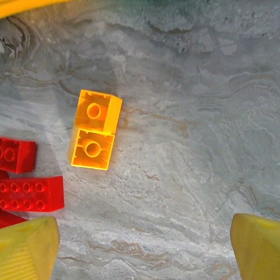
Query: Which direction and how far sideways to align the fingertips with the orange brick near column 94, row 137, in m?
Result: Left 0.042 m
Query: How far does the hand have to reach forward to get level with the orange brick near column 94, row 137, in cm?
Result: 10.8 cm
